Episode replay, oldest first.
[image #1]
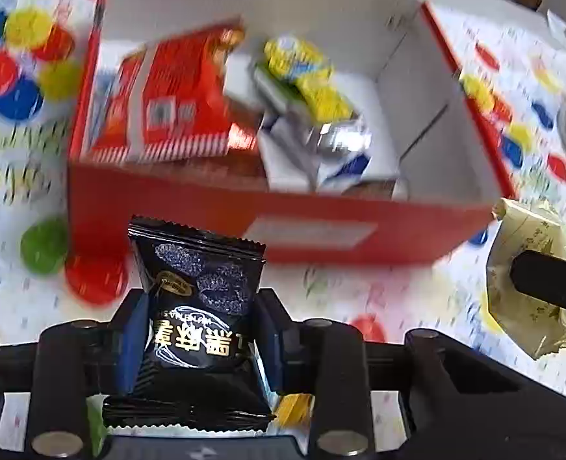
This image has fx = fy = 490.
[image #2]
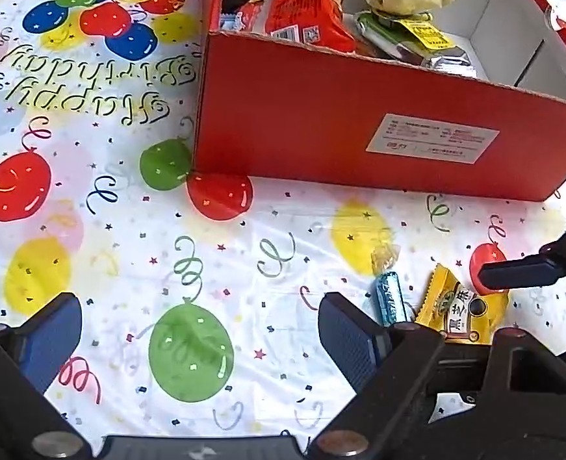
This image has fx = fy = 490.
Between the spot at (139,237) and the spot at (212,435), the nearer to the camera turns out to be the spot at (212,435).
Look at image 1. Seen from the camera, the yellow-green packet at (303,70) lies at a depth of 15.2 inches.
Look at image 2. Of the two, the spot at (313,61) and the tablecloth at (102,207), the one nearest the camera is the spot at (313,61).
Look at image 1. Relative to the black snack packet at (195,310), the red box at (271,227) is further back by 5.1 inches.
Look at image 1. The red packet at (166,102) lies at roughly 11.4 inches from the camera.
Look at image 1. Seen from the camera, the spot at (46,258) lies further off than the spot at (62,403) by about 8.5 inches.
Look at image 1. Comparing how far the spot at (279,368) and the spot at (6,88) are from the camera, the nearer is the spot at (279,368).
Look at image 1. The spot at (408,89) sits 16.8 inches from the camera.
